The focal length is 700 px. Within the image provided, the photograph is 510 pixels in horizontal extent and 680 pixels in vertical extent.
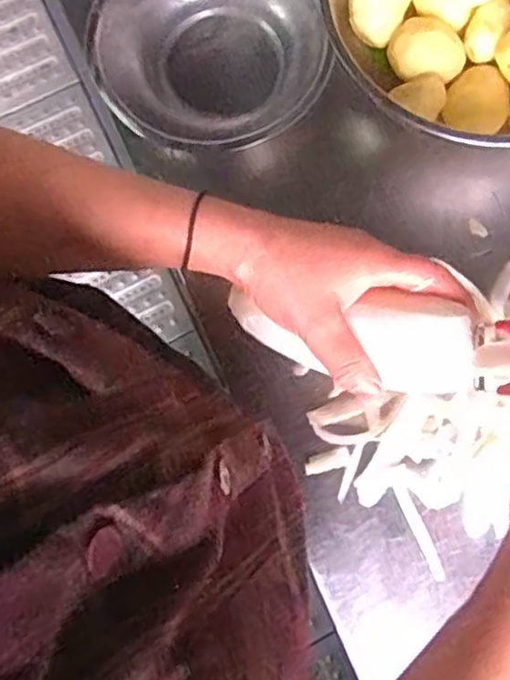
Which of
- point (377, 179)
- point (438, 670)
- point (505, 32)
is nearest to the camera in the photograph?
point (438, 670)

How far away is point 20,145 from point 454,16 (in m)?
0.346

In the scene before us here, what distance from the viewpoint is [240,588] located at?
0.287 metres

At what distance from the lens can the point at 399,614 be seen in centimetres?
49.6

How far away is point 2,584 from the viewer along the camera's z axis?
7.97 inches

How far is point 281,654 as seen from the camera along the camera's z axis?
290 mm

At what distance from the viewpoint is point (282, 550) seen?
35.0cm

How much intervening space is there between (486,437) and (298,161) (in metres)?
0.279

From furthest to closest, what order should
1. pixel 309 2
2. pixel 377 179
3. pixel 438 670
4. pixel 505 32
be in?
pixel 377 179 > pixel 309 2 > pixel 505 32 > pixel 438 670

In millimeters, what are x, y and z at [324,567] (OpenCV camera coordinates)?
(52, 157, 512)

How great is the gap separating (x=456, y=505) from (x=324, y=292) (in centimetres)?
21.5

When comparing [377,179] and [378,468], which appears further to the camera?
[377,179]

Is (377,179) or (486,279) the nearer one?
(486,279)

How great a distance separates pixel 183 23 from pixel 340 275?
0.315 metres

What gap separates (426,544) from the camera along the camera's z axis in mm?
498

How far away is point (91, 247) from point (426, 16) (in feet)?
1.088

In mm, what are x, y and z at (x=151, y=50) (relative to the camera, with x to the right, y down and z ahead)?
(-84, -237, 560)

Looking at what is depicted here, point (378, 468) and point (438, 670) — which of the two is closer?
point (438, 670)

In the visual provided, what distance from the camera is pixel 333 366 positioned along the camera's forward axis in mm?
378

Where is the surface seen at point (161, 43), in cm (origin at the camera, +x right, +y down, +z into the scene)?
(-7.6, -24.5, 56.2)

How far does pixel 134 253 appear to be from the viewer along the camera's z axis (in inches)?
14.72

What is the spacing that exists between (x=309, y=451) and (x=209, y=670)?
0.919ft

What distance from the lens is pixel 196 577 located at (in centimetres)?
26.1
